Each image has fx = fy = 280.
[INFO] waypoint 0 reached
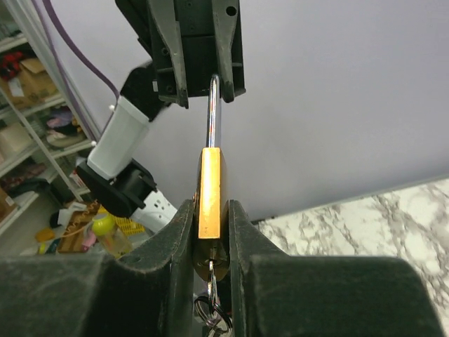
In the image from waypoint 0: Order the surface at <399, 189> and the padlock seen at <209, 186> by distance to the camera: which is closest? padlock seen at <209, 186>
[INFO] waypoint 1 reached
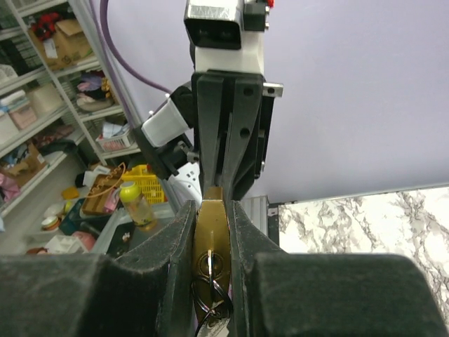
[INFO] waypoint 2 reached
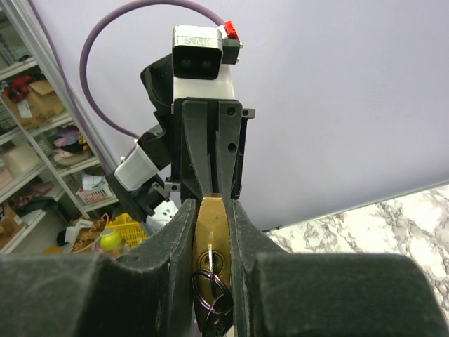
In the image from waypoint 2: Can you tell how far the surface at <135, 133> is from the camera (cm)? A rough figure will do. 70
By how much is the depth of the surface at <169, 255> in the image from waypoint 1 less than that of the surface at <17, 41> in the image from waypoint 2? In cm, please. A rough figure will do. 188
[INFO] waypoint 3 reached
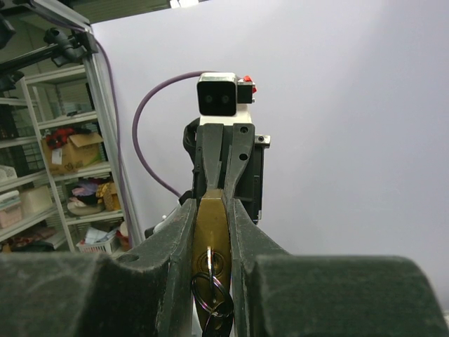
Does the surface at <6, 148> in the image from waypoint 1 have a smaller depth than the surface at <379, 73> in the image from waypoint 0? nope
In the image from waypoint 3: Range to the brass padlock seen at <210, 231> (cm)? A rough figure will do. 10
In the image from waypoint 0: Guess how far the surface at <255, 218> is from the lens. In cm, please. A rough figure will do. 89
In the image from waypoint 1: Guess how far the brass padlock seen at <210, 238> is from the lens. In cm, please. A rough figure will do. 11
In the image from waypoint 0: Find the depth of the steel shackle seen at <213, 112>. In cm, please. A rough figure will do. 16
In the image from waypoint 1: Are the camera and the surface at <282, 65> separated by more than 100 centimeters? nope
